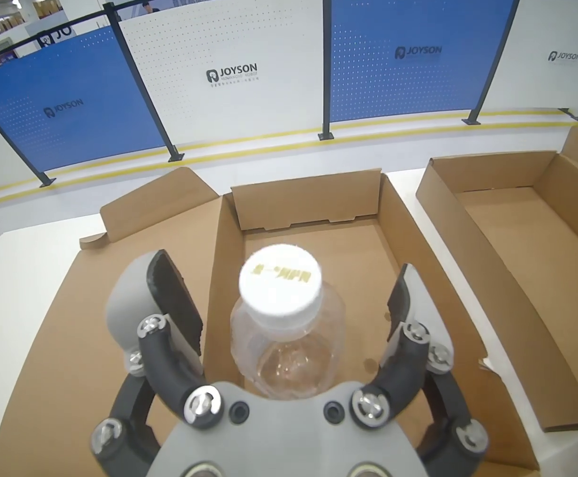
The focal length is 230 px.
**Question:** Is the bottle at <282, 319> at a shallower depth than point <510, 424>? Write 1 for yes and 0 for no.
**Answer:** 1

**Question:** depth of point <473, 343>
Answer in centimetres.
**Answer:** roughly 17.0 centimetres

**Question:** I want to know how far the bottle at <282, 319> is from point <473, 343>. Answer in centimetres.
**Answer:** roughly 18.7 centimetres

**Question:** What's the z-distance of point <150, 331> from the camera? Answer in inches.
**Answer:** roughly 3.2 inches

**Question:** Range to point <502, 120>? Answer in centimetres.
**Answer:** roughly 210.4 centimetres

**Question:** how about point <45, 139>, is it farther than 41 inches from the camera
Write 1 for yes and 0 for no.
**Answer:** 1

